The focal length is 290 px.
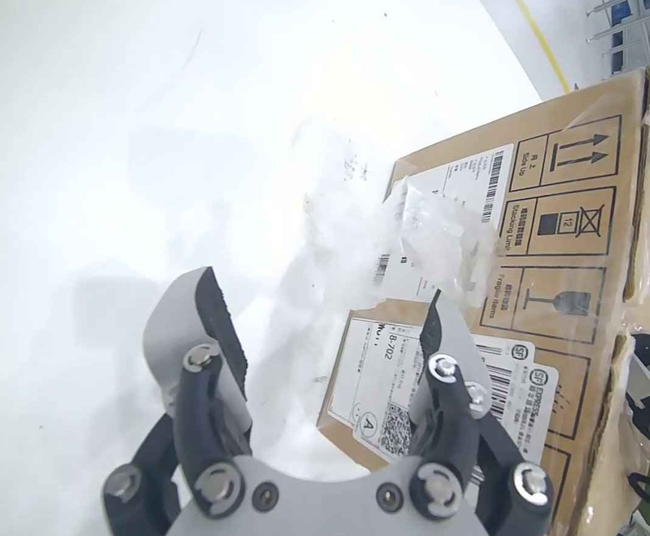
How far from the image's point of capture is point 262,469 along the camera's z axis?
6.1 cm

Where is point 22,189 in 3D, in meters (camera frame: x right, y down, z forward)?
(-0.138, -0.037, 0.129)

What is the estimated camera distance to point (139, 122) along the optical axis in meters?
0.156

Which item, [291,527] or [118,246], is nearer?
[291,527]

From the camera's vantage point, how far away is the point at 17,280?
127mm

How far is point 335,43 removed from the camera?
0.742ft

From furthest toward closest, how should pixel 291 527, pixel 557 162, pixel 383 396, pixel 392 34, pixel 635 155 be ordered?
pixel 392 34
pixel 383 396
pixel 557 162
pixel 635 155
pixel 291 527

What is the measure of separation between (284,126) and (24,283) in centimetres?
16.9

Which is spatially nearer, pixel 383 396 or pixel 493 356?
pixel 493 356

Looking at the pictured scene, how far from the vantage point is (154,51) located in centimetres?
16.0

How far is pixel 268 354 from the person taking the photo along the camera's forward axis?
0.643 feet

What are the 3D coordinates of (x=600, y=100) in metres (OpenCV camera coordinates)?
(0.134, -0.082, 0.135)

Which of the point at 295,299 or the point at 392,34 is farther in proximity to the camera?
the point at 392,34

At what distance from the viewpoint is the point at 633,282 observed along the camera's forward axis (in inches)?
4.21

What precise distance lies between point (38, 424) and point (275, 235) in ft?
0.526

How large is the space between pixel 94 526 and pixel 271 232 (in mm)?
195

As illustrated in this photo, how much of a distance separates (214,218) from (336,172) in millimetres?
99

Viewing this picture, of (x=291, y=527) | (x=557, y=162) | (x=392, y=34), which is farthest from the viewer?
(x=392, y=34)

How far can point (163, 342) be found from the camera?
8.4cm

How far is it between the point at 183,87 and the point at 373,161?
0.146m

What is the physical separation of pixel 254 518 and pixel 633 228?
16.6 cm

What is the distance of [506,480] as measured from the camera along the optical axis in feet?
0.214

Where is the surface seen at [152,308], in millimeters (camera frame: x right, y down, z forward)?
(-95, 22, 158)
